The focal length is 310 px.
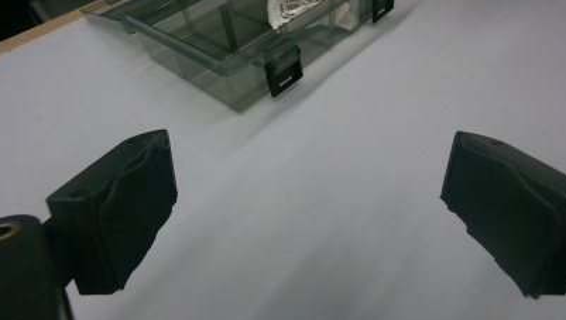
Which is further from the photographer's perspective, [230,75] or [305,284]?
[230,75]

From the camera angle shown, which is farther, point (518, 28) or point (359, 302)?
point (518, 28)

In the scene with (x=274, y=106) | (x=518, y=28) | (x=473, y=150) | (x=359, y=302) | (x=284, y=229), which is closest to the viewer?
(x=473, y=150)

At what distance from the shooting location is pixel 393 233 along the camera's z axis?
13.9 cm

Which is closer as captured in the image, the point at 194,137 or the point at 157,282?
the point at 157,282

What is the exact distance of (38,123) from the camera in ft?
0.75

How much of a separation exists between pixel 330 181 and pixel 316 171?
0.01 meters

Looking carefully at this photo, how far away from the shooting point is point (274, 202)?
158mm

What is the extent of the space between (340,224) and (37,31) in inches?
18.16

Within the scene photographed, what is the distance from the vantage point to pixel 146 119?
0.710 feet

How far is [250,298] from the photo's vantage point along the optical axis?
0.13 m

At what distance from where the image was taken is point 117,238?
0.228 feet

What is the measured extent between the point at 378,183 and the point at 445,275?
0.05 meters

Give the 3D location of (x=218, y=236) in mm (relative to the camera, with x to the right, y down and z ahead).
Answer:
(-32, 37, 150)

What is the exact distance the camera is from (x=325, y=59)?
23.5 cm

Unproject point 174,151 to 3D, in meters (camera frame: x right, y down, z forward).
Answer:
(-0.068, -0.005, 0.192)

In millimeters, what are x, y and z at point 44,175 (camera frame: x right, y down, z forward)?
(-149, 10, 192)

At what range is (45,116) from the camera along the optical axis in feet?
0.77

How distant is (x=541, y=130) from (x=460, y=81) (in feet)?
0.18

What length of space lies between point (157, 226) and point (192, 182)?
8.9 centimetres

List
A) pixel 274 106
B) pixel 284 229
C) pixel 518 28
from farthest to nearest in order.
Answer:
pixel 518 28
pixel 274 106
pixel 284 229

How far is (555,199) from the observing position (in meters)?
0.06

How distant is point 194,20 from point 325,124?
17.7cm
